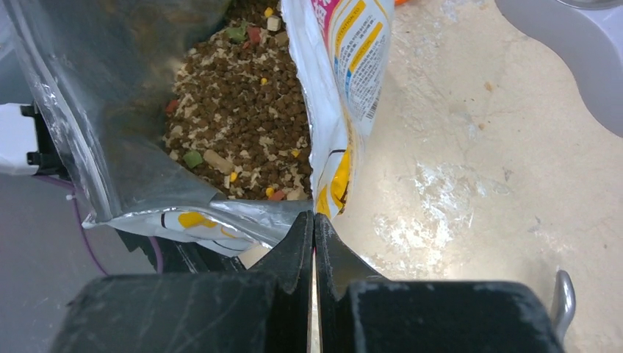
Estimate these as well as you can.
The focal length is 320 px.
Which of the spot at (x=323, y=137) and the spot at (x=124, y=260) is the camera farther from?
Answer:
The spot at (x=124, y=260).
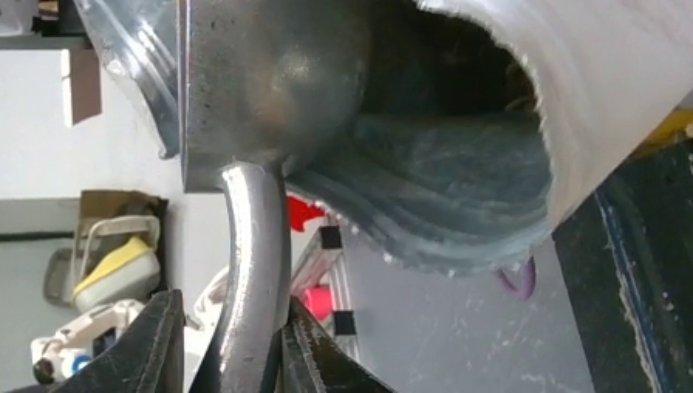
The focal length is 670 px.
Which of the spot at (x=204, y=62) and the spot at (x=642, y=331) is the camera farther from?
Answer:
The spot at (x=642, y=331).
